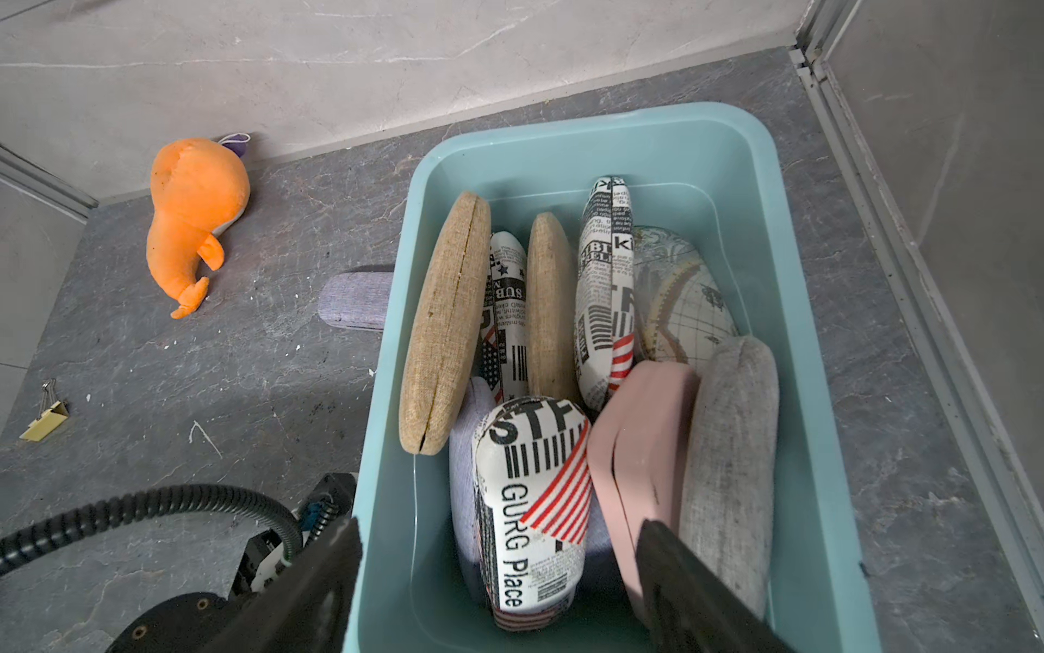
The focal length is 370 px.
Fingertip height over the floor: 26 cm
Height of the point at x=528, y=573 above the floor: 15 cm
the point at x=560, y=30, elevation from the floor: 6 cm
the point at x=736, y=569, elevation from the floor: 18 cm
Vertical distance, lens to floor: 37 cm
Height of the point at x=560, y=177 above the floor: 14 cm
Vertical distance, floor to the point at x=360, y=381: 0 cm
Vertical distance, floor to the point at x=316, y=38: 12 cm
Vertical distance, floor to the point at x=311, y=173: 0 cm
